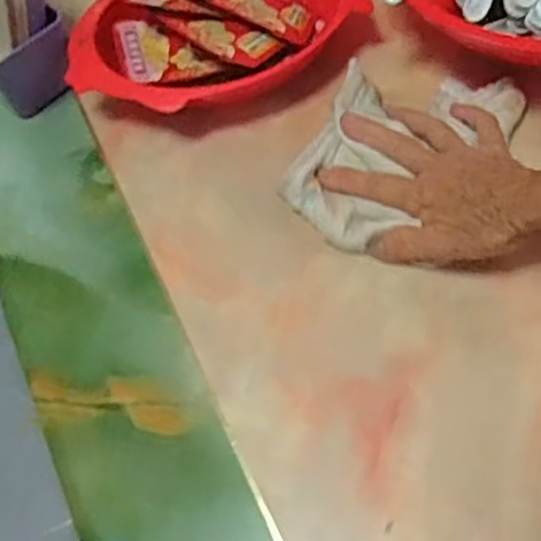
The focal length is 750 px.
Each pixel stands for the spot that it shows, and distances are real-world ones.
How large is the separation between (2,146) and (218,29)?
0.594 feet

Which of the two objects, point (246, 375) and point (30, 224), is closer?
point (246, 375)

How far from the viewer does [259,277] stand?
500 mm

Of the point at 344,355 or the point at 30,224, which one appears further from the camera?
the point at 30,224

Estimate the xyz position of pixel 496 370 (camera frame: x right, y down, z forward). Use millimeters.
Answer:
(138, 61, 453)

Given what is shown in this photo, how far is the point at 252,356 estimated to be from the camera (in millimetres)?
473

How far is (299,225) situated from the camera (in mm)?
508

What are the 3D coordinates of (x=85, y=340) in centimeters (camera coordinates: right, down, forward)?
(-11.5, 4.4, 48.7)

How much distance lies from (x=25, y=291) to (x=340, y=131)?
236mm

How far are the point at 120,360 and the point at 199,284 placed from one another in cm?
6.9

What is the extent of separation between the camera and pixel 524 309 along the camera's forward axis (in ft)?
1.524

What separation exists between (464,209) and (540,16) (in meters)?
0.147

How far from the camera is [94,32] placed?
53.0 cm

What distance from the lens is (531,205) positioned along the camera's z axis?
414mm

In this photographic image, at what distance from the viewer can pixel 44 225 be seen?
0.529m

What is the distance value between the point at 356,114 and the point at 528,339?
7.61 inches

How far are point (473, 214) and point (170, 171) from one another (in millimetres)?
219

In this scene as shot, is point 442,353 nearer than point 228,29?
Yes

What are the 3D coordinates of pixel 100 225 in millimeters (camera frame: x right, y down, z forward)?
(-115, -31, 526)

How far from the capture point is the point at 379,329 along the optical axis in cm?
47.4

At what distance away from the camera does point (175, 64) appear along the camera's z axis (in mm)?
550
